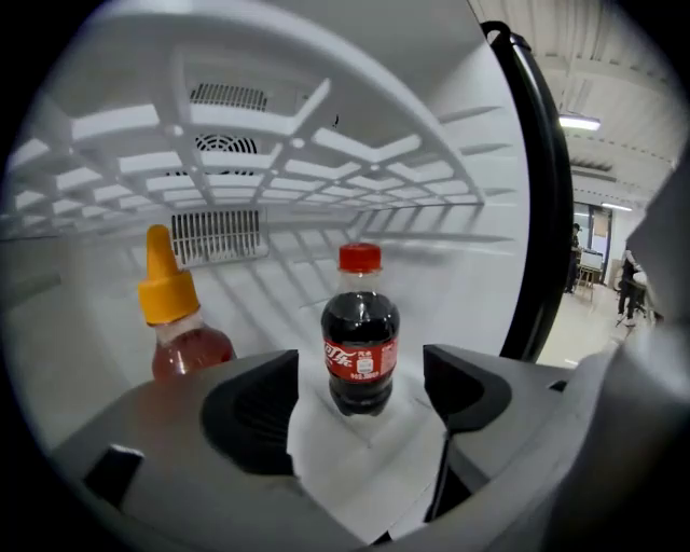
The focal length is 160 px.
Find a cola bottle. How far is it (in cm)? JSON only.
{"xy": [360, 320], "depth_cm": 10.2}
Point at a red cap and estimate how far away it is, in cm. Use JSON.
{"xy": [358, 258], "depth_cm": 10.0}
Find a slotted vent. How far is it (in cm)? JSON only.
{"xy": [223, 234], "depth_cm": 13.3}
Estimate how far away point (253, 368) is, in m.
0.066
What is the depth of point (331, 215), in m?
0.206
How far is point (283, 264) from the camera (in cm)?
17.9
